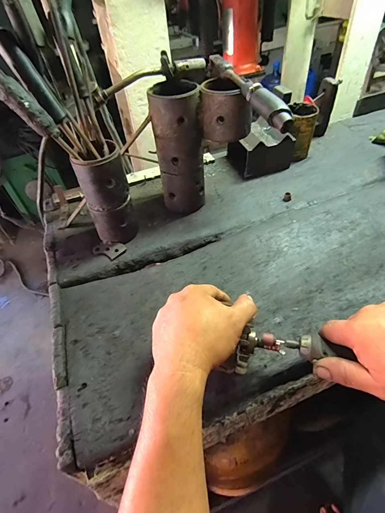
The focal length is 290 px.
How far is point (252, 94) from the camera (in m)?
0.436
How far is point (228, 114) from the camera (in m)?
0.466
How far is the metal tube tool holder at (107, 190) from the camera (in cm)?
53.7
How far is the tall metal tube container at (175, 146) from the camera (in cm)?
57.2
